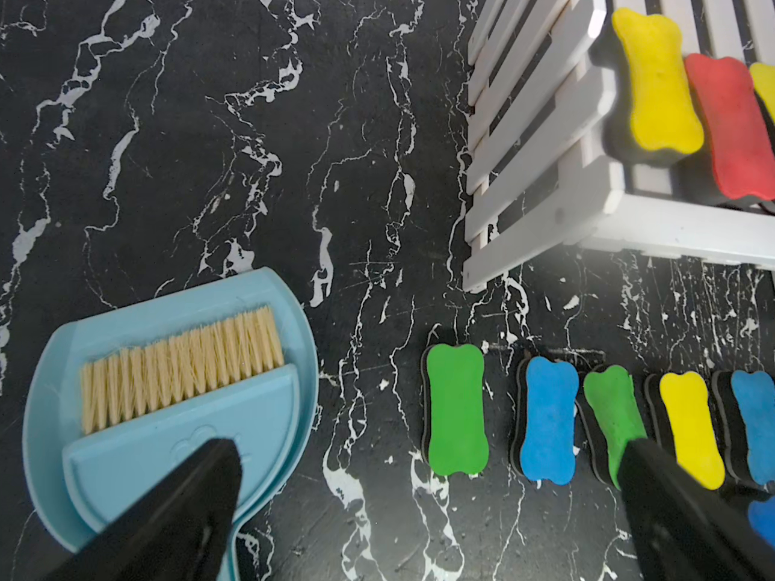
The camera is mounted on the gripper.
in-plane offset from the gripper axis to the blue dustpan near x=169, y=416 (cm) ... 14.6 to the left and 9.8 down
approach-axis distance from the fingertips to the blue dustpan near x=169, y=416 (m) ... 0.095
